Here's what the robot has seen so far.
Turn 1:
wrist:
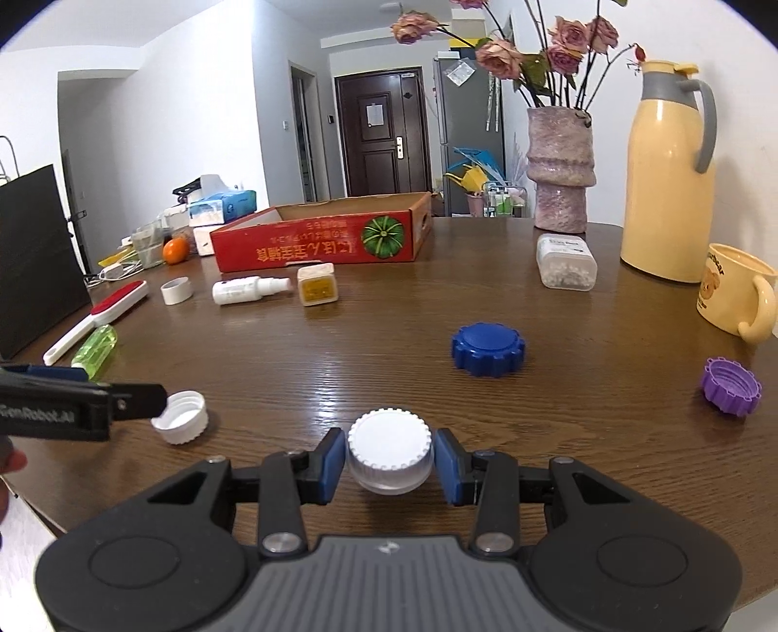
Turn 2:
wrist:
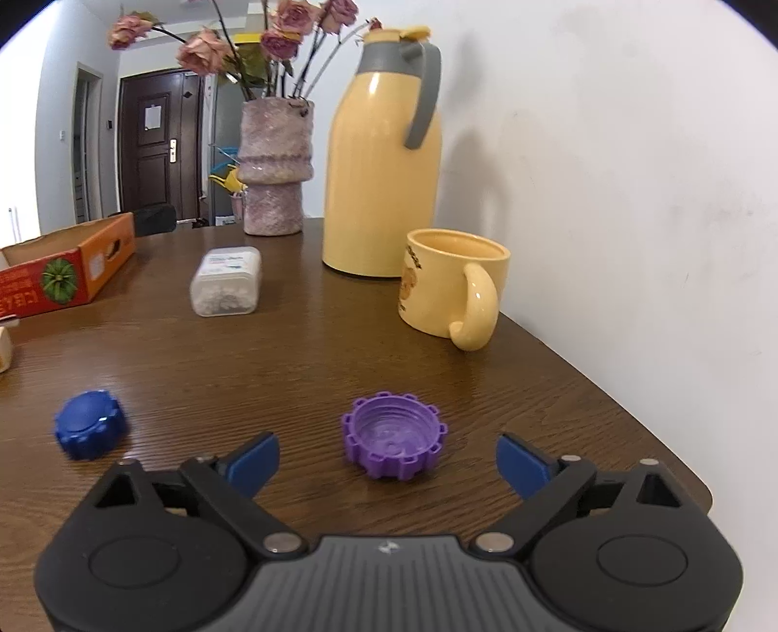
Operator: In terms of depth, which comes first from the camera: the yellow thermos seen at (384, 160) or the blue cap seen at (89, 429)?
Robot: the blue cap
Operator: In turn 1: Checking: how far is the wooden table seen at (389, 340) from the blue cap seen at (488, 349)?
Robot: 9.0 cm
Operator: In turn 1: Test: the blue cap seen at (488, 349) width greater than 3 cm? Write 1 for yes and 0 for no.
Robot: 1
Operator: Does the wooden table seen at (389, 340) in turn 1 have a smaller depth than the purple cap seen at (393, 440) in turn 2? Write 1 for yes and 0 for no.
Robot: 0
